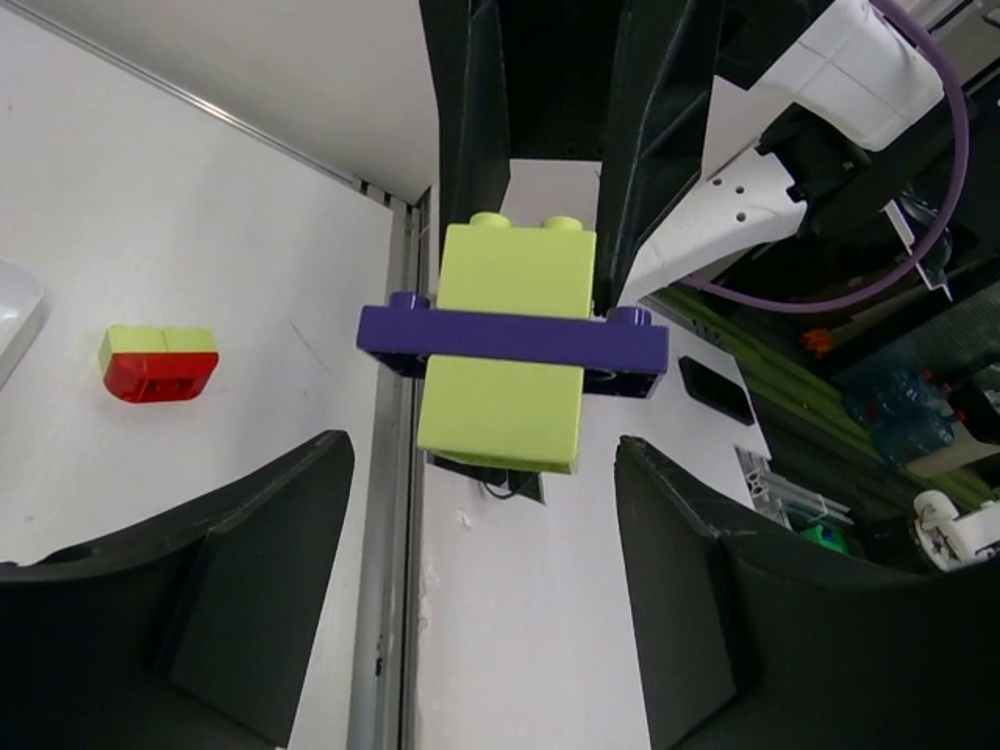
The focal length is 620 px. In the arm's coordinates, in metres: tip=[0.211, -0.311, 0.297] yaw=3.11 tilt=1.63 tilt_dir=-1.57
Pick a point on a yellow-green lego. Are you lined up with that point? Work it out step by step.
Yellow-green lego: at (494, 413)
Where the gripper would land if lowered vertically: (475, 449)
Offset right in the picture ≈ -0.011 m (measured in the arm's xy plane; from this camera angle, the point appears right of the landing spot)
Offset up in the picture ≈ -0.011 m (measured in the arm's xy plane; from this camera angle, the point appears above the landing spot)
Picture right, in the arm's axes = (cos(yaw), sin(yaw)) = (cos(3.11), sin(3.11)) = (-1.000, 0.032)
Picture up, in the arm's axes = (-sin(yaw), cos(yaw)) = (-0.032, -1.000)
Move = offset right * picture right + offset up * picture up = -0.011 * (-1.000, 0.032) + (-0.011) * (-0.032, -1.000) = (0.011, 0.011) m
Goal = tip + move = (0.211, -0.311) + (0.011, 0.011) = (0.222, -0.300) m
Length of the move = sqrt(0.011^2 + 0.011^2) = 0.016 m
Lined up (within 0.02 m)? 0.016 < 0.02, so yes
